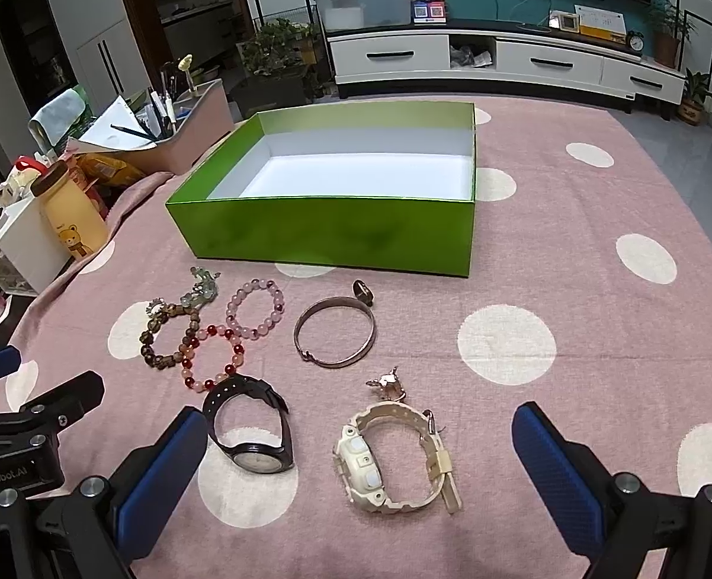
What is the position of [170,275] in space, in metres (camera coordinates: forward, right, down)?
(0.350, -0.195, -0.016)

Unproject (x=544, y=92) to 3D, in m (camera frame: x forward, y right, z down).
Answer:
(1.556, 0.997, -1.068)

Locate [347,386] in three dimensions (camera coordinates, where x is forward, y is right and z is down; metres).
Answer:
(0.240, -0.006, 0.065)

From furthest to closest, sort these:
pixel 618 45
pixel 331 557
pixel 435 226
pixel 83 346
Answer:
pixel 618 45 > pixel 83 346 > pixel 435 226 > pixel 331 557

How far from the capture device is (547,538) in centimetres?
14.9

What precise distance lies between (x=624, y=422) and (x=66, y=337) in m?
0.53

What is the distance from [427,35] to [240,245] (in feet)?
5.60

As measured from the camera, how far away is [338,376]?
24.5 cm

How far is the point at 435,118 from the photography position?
0.38 m

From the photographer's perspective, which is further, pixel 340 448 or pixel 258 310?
pixel 258 310

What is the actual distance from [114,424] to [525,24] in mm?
2260

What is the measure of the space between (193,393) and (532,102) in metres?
0.65

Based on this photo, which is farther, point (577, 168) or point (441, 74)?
point (441, 74)

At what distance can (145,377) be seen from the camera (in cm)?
26.7

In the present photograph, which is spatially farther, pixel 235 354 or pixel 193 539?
pixel 235 354

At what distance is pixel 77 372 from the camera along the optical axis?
282mm

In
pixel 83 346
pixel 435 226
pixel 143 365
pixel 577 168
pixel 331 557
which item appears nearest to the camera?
pixel 331 557

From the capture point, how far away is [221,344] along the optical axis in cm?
27.9

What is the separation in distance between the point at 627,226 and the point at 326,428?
1.137 feet

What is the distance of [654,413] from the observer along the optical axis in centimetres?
17.8

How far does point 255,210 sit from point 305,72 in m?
1.71

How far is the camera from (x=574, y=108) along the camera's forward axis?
1.611 ft

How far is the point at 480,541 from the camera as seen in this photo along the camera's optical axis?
0.16 meters
